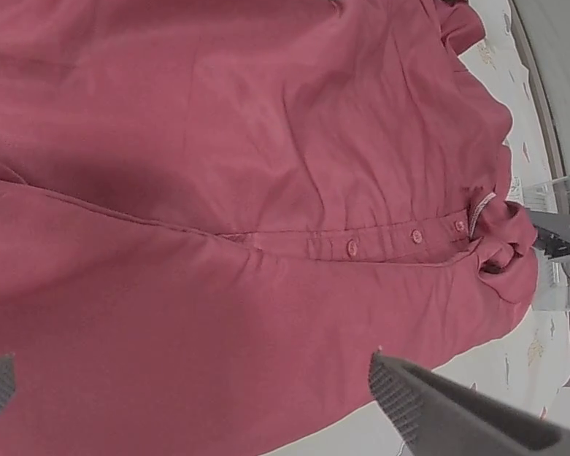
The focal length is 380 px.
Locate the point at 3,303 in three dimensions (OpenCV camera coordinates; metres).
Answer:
(-0.097, 0.030, 0.109)

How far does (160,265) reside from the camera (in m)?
0.165

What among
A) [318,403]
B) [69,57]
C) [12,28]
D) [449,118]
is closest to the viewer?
[12,28]

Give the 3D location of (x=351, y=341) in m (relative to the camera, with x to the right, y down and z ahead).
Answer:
(0.043, 0.072, 0.244)

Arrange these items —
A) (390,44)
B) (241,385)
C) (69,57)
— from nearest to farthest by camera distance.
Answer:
(69,57) → (241,385) → (390,44)

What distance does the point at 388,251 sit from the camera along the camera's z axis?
0.312 meters

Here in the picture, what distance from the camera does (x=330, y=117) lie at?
28.5 cm

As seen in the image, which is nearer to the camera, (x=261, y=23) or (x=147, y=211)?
(x=147, y=211)

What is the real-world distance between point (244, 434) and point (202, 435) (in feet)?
0.097

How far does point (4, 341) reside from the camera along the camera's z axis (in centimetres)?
10.8

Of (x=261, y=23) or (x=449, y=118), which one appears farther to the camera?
(x=449, y=118)

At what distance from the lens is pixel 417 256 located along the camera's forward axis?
1.104 feet

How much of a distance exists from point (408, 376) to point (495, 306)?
1.181 ft

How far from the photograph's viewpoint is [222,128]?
0.655ft

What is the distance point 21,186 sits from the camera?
121 mm

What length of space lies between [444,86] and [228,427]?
37.9cm

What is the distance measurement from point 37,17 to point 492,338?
0.485 metres

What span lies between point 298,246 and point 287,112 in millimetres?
83

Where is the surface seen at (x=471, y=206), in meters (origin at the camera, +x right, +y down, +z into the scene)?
(0.212, -0.020, 0.424)

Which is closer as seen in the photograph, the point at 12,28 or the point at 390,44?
the point at 12,28

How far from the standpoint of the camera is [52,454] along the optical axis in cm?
11.5

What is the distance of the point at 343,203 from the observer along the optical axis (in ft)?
0.921

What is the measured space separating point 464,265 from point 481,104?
0.625 feet
